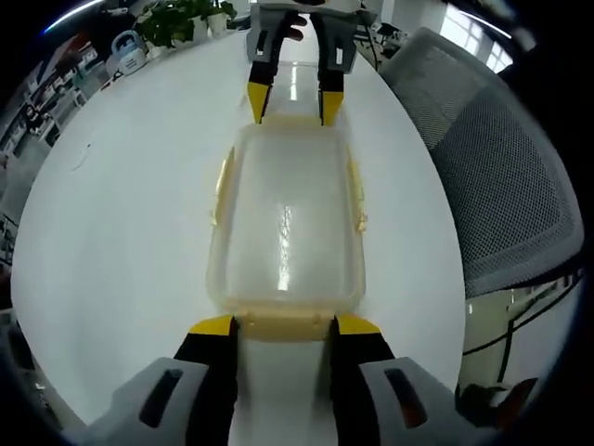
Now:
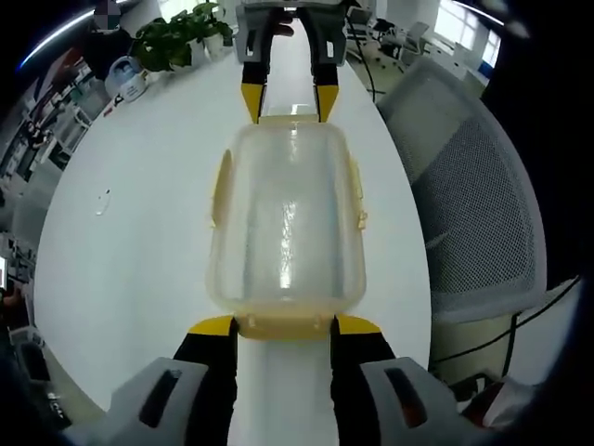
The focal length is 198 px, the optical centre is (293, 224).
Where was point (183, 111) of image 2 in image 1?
[178, 73]
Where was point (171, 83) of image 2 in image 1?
[171, 56]
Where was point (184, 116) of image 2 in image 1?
[178, 76]
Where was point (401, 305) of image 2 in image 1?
[429, 266]
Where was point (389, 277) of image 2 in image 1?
[410, 226]
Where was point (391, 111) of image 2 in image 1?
[394, 77]
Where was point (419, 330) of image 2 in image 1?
[452, 304]
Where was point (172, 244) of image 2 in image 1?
[135, 183]
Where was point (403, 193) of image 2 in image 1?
[414, 141]
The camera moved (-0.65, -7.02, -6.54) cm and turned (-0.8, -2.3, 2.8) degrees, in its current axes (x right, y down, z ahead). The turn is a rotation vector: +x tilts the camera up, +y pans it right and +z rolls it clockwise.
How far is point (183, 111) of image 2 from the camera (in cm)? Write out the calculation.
Match in image 1: (178, 73)
Lens distortion: too large to triangulate
Depth by eye: about 37.8 cm
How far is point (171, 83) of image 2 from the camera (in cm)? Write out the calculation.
Match in image 1: (171, 56)
Lens distortion: too large to triangulate
Depth by eye: about 48.7 cm
